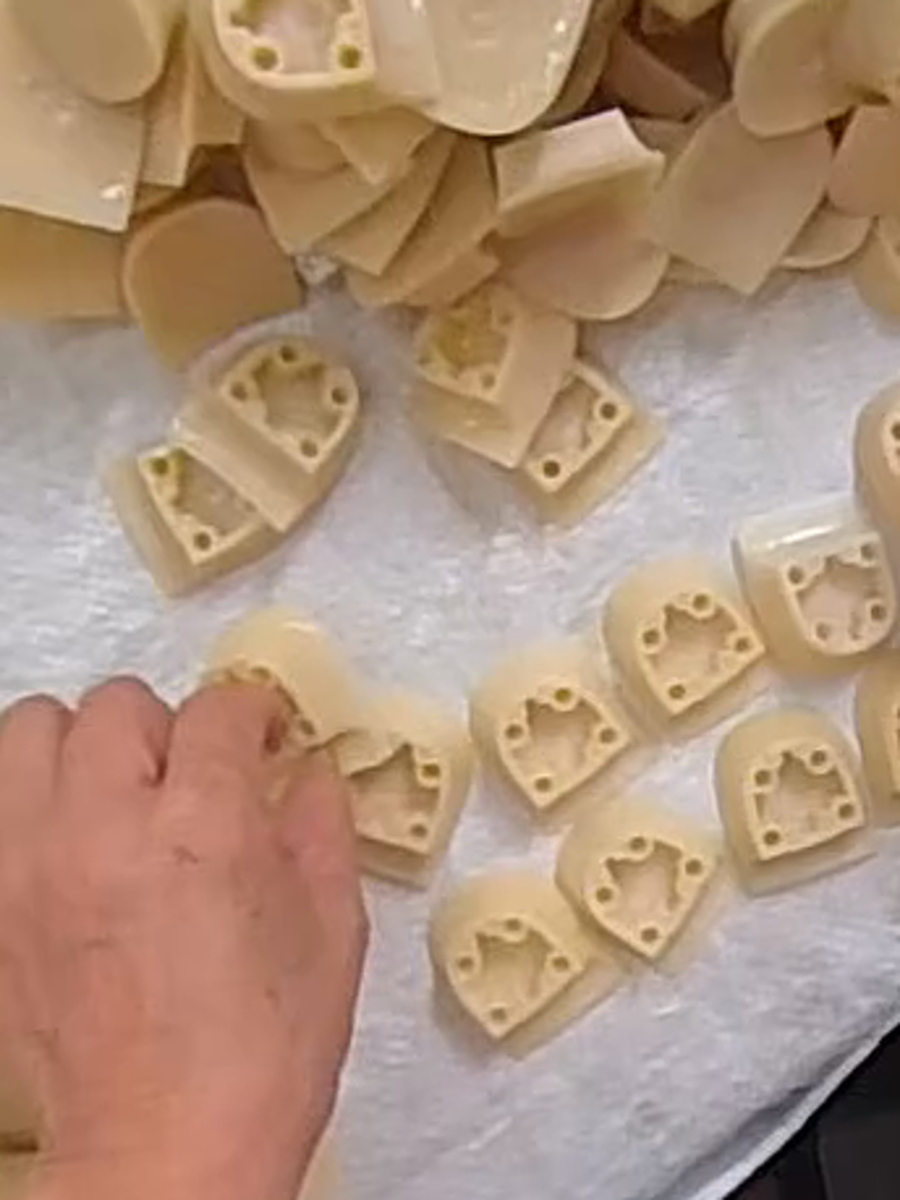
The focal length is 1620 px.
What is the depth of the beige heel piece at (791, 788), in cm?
43.9
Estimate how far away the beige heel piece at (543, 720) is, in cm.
43.1
